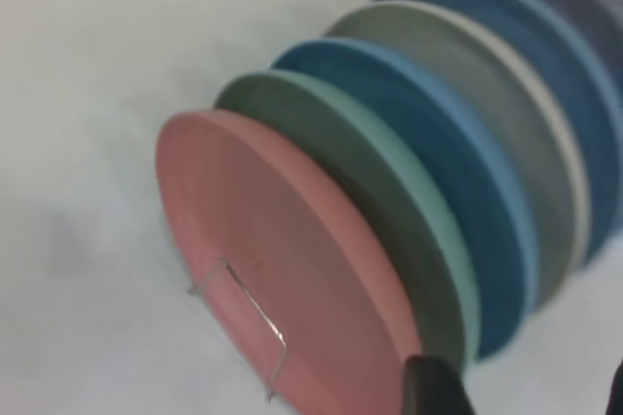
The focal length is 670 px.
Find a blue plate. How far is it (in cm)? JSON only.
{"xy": [433, 120], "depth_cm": 28.6}
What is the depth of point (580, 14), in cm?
33.4
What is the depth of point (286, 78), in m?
0.301
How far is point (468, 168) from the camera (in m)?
0.281
